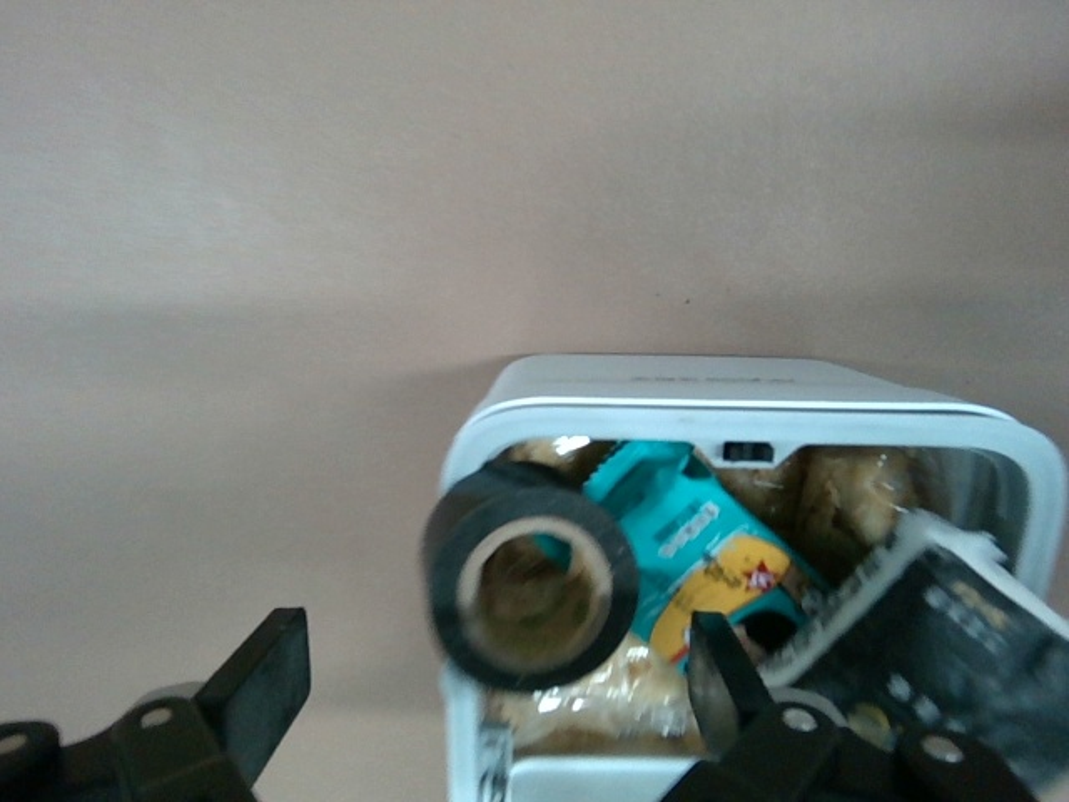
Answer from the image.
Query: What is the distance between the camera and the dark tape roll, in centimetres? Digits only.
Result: 15.4
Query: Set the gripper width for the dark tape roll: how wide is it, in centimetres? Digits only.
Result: 4.9
